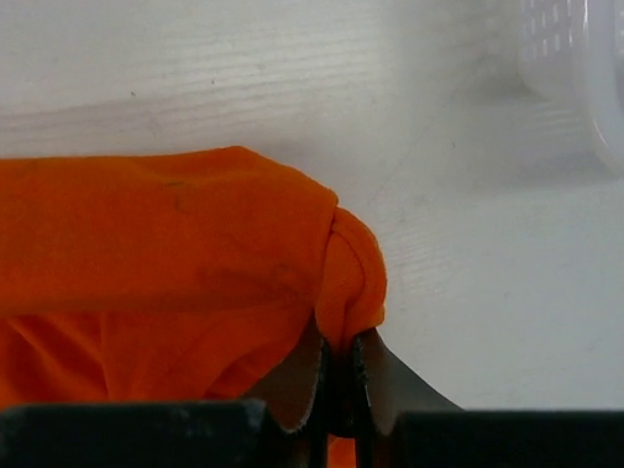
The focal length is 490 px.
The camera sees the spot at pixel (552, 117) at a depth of 25.0 centimetres.
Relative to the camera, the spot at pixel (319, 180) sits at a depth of 24.2 centimetres.
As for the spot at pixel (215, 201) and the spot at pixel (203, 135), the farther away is the spot at pixel (203, 135).
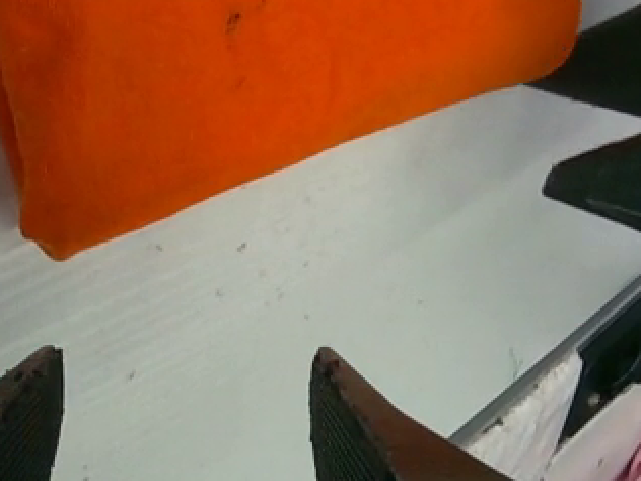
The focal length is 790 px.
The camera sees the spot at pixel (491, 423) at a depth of 46.0 centimetres.
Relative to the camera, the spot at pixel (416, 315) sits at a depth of 34.3 centimetres.
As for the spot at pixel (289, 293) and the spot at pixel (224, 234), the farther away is the spot at pixel (289, 293).
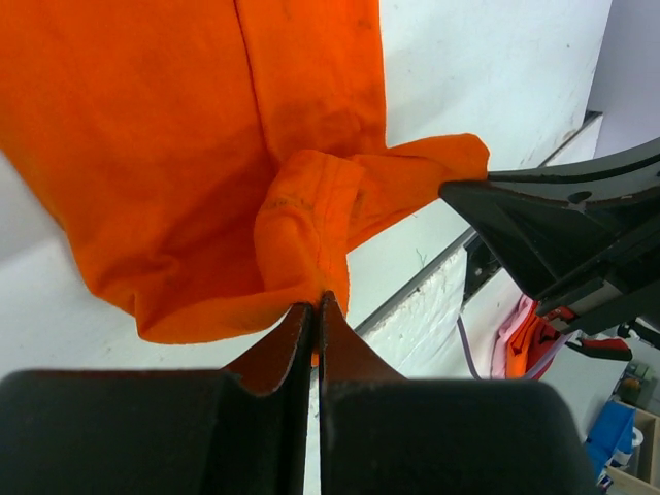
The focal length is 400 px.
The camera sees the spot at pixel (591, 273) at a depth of 17.8 centimetres.
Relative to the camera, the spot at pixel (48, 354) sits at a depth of 18.7 centimetres.
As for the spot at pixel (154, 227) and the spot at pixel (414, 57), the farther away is the spot at pixel (414, 57).
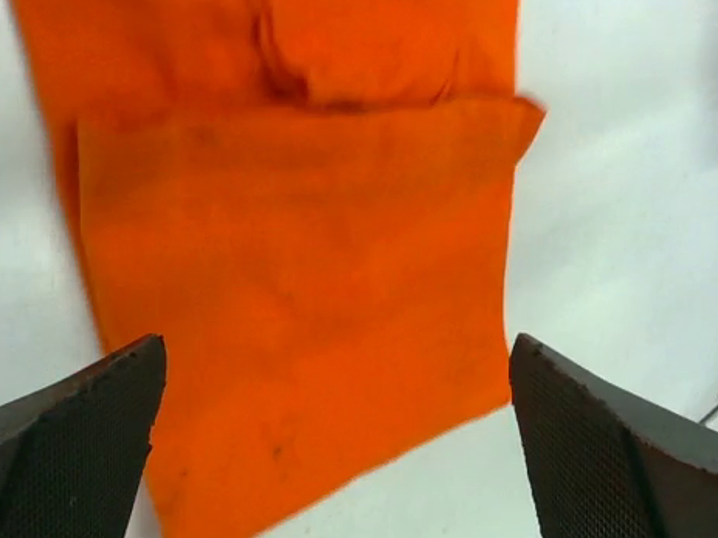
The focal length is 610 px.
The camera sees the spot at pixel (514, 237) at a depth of 35.6 centimetres.
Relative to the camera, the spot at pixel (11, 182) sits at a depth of 19.0 centimetres.
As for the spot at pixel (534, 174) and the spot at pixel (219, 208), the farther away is the spot at pixel (534, 174).
